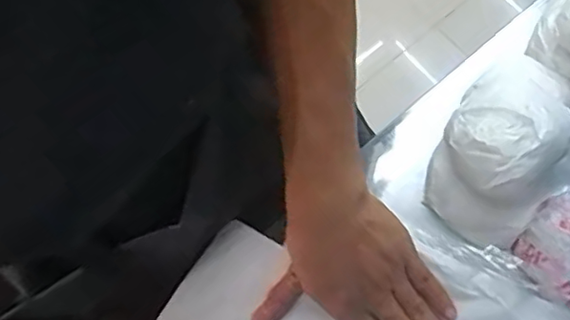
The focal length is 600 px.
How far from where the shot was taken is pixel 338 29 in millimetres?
364

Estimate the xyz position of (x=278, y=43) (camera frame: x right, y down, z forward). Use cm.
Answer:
(-0.4, -6.9, 35.8)

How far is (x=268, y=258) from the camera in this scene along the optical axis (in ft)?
1.61

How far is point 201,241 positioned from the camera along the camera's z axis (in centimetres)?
48.6

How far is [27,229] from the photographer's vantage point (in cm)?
39.3

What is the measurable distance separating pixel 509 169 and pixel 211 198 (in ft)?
0.70

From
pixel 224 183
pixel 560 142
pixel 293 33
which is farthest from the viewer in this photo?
pixel 224 183

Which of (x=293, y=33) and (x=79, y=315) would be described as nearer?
(x=293, y=33)

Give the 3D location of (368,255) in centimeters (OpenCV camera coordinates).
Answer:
(5.8, 6.6, 42.1)

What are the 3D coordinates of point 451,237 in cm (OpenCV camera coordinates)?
(13.1, 6.2, 46.8)

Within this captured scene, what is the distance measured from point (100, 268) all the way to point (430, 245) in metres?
0.23

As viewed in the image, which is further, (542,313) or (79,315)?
(79,315)

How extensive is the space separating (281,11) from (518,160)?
194 millimetres

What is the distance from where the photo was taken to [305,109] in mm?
369

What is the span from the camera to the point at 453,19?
1666 mm

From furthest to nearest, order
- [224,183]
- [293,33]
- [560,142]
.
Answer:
[224,183] > [560,142] > [293,33]

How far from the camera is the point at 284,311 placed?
47.0 cm

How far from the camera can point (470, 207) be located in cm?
44.2

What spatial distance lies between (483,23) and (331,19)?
145.5 centimetres

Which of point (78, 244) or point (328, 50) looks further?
point (78, 244)

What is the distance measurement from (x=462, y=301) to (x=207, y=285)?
0.636ft

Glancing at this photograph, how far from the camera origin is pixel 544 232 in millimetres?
423

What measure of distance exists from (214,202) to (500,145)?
21.1 centimetres
